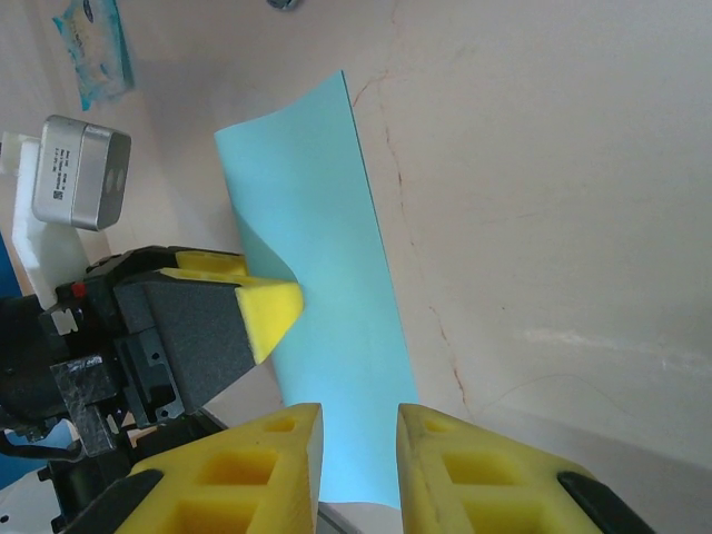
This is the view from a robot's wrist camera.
which one is more distant the surface at (364, 151) or the surface at (644, 253)

surface at (364, 151)

Is the surface at (108, 239) more remote from the camera than the surface at (128, 484)? (yes/no)

yes

Which is farther away in this picture, the surface at (365, 478) or the surface at (575, 66)?

surface at (365, 478)

Estimate depth: the surface at (661, 343). [inches] Number only.

4.0

Work out how far the surface at (661, 343) is from the surface at (365, 478). [inches] Number only.

6.7

